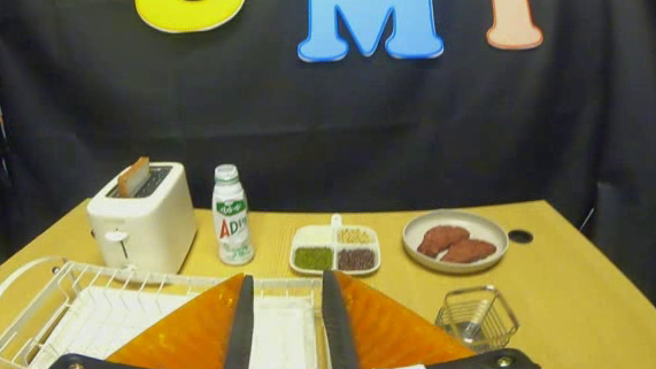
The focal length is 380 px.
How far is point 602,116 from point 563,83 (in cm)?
17.0

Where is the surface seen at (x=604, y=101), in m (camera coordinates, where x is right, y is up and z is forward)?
(0.807, 0.226, 0.842)

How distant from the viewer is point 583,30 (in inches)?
31.75

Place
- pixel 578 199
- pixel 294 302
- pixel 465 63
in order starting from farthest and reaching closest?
pixel 578 199, pixel 465 63, pixel 294 302

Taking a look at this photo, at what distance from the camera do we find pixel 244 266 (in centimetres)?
61.7

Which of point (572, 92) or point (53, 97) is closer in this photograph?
point (53, 97)

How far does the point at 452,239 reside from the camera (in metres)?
0.65

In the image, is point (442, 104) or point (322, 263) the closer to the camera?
point (322, 263)

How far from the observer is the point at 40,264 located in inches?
21.28

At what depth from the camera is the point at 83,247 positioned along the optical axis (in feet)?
2.05

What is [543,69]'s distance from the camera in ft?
2.81

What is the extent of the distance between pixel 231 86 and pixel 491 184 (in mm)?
725

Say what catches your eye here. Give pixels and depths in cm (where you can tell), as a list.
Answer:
- small wire basket [477, 316]
- dish rack [82, 316]: 43.6 cm

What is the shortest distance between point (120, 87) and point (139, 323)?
2.086ft

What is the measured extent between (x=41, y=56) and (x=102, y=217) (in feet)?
2.11

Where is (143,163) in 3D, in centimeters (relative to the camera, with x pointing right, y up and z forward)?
(-32.4, 3.4, 60.6)

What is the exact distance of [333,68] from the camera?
0.81 metres

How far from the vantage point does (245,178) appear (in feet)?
2.90
